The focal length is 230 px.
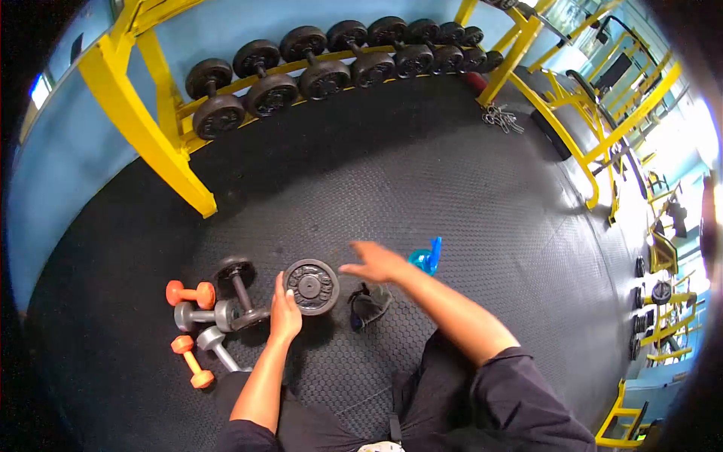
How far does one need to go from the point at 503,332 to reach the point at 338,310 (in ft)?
1.596

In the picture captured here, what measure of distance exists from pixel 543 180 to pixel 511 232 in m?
0.515

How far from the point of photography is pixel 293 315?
0.444 metres

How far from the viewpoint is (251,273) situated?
2.089ft

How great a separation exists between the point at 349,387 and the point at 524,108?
1.839 m

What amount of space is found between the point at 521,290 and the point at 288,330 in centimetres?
89.3

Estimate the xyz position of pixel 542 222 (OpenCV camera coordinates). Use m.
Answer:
(0.925, -0.032, 0.933)

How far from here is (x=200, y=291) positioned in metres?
0.538

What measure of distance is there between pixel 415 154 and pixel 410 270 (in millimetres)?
630

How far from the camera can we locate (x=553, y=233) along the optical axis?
0.918 metres

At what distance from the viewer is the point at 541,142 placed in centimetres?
114.7

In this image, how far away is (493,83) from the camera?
0.963m

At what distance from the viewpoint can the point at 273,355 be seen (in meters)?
0.367

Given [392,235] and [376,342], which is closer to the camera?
[376,342]

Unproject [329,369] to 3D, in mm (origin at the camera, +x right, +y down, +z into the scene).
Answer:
(-103, 432, 612)

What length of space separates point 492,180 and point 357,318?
0.825 metres

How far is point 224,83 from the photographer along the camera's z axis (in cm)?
52.3

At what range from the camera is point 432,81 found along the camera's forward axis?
2.899ft

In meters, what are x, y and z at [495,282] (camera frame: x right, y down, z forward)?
(0.511, 0.208, 0.774)
